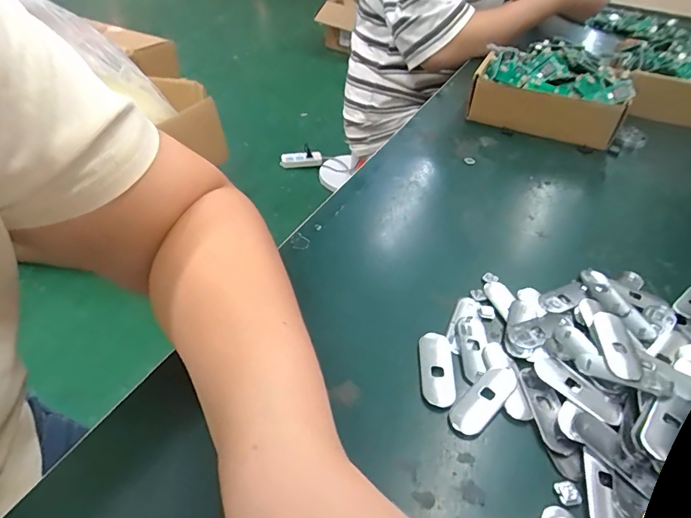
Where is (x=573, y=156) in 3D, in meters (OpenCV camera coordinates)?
(0.252, -0.112, 0.481)

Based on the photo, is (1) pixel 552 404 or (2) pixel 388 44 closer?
(1) pixel 552 404

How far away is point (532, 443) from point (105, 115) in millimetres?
272

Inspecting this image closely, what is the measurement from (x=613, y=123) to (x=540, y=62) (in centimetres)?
10.7

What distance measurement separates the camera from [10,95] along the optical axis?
173 millimetres

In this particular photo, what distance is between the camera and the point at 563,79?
1.572ft

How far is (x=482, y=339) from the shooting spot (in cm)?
28.1

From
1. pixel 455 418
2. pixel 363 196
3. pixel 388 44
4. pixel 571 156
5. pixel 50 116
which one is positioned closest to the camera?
pixel 50 116

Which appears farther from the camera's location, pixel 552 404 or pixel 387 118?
pixel 387 118

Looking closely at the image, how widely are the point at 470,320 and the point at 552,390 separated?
0.064 metres

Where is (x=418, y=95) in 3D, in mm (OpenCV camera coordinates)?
(139, -312, 836)

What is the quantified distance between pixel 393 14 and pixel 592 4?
349 mm

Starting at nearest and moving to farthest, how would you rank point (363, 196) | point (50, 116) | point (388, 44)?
point (50, 116)
point (363, 196)
point (388, 44)

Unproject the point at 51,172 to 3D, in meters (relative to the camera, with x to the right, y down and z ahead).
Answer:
(-0.130, -0.038, 0.193)

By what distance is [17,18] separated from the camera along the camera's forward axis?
0.178 meters

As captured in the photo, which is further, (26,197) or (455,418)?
(455,418)

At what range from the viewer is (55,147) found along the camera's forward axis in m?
0.190

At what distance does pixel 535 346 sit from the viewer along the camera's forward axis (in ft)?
0.892

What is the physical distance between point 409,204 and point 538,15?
60.3cm

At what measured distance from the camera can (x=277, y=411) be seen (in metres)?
0.135

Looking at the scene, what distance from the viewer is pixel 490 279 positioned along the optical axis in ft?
1.061

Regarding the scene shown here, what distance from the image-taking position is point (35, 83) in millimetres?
182

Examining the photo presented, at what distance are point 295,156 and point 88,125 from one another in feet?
5.120
